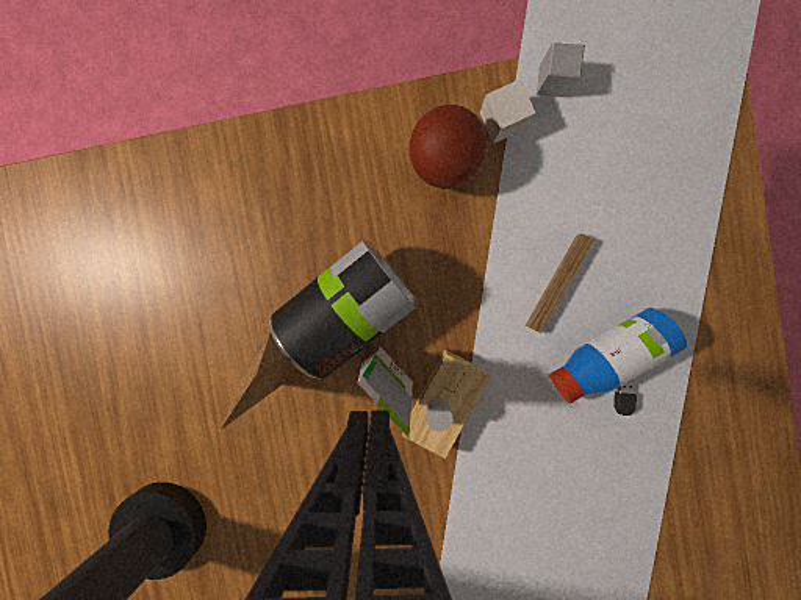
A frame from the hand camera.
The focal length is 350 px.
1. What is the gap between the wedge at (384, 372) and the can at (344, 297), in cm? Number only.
1.0
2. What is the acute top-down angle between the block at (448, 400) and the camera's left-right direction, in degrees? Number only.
63
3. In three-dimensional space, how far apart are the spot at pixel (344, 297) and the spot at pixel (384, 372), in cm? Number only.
7.0
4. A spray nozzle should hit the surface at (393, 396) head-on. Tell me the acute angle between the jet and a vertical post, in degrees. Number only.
90
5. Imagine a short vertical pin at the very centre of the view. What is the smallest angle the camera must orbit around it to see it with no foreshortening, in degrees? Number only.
86
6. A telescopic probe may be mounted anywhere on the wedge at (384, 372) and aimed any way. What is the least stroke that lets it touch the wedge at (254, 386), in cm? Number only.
5.7
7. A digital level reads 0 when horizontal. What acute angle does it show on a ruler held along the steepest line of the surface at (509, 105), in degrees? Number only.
0
